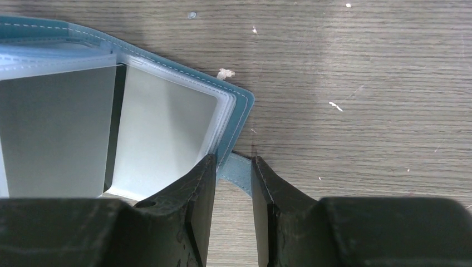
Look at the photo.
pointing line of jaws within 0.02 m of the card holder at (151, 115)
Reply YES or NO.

NO

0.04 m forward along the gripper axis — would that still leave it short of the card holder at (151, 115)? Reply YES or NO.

NO

